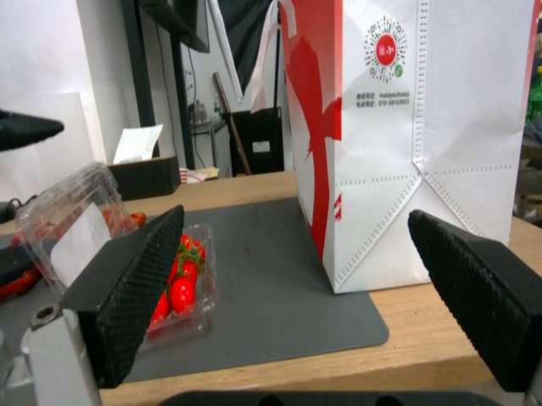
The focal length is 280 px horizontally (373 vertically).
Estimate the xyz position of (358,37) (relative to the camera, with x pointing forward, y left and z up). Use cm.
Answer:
(25.4, -8.0, 11.6)

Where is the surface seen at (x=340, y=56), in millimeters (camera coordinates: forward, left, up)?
(256, -63, 104)

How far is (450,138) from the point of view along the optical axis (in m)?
0.282

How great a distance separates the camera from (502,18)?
0.253 meters

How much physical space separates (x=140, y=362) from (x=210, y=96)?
7.803 ft

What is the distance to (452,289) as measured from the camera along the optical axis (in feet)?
0.321

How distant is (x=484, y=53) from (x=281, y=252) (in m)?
0.290

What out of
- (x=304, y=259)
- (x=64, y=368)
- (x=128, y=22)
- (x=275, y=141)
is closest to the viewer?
(x=64, y=368)

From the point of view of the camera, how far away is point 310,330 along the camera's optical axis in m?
0.270

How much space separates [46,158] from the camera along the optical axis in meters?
0.732

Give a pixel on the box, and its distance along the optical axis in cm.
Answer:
(189, 282), 30.9 cm

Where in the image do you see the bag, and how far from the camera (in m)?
(406, 141), 0.280 m

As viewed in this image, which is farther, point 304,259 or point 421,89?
point 304,259

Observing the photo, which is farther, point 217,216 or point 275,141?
point 275,141

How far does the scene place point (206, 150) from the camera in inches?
73.05

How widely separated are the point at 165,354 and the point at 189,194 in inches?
18.18

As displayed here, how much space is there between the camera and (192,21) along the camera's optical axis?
116.3 cm

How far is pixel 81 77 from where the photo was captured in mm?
730

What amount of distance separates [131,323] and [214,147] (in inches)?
74.20
